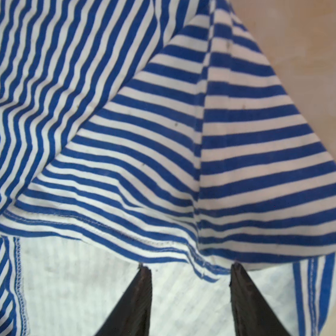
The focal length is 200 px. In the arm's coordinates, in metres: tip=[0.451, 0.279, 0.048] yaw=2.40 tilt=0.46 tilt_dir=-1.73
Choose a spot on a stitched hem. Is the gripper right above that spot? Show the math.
Stitched hem: pixel (103, 229)
Where the gripper would land: (204, 252)
Gap right in the image ≈ -0.070 m
Gap up in the image ≈ 0.005 m
Image right, in the arm's axes = (cos(yaw), sin(yaw)) = (cos(2.40), sin(2.40)) = (-0.737, 0.675)
Image up, in the arm's axes = (-sin(yaw), cos(yaw)) = (-0.675, -0.737)
Move = gap right × image right + gap up × image up = -0.070 × (-0.737, 0.675) + 0.005 × (-0.675, -0.737) = (0.048, -0.051) m
New position = tip + move = (0.451, 0.279) + (0.048, -0.051) = (0.499, 0.228) m
Distance to move = √(0.048² + (-0.051)²) = 0.070 m
Lined up (within 0.02 m)? 0.070 ≥ 0.02, so no
